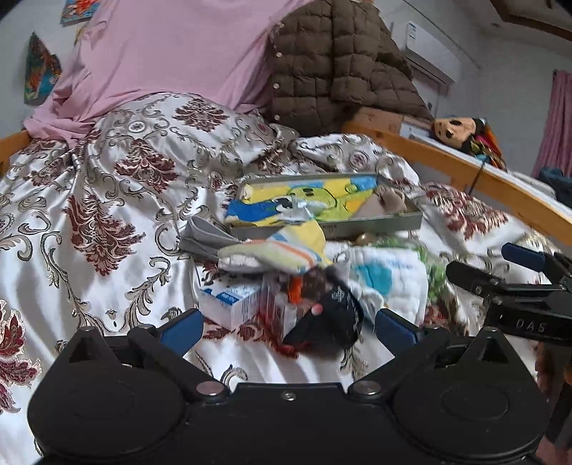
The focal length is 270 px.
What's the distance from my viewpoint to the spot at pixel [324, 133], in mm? 942 mm.
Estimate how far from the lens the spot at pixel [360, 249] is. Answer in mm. 359 mm.
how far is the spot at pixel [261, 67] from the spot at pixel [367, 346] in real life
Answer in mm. 1261 mm.
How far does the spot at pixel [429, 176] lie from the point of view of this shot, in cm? 67.6 cm.
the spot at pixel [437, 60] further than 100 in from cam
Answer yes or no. No.
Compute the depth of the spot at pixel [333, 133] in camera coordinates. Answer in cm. 93.8 cm.
